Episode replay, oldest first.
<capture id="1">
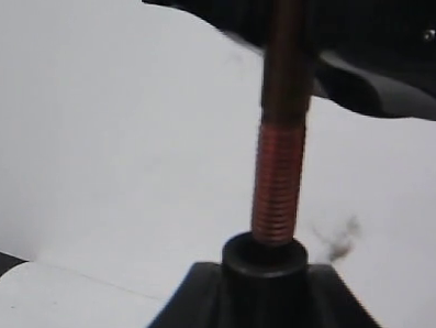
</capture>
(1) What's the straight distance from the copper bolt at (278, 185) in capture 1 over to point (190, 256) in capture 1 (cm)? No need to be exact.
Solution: 70 cm
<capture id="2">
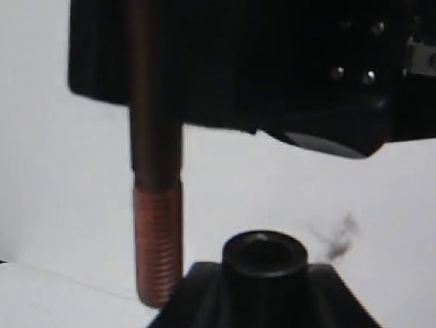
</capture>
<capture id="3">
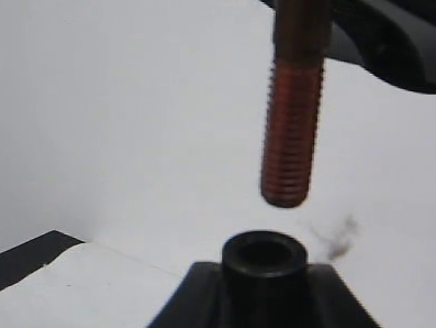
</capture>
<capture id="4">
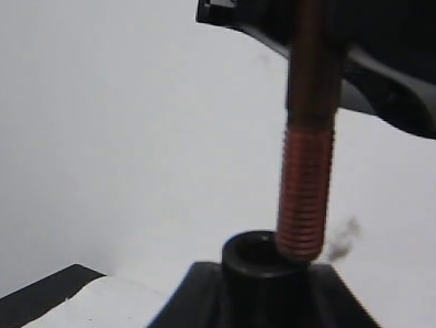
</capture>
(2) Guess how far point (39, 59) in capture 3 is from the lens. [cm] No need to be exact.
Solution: 85 cm
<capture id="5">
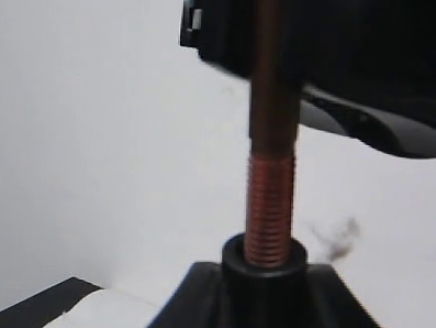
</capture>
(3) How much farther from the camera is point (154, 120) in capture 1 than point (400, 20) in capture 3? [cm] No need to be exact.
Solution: 65 cm
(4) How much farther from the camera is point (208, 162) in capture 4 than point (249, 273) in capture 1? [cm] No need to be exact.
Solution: 68 cm
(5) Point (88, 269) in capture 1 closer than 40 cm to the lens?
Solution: no
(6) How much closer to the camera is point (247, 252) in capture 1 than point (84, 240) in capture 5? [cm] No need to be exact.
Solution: 80 cm
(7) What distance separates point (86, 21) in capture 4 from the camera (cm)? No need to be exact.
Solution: 82 cm
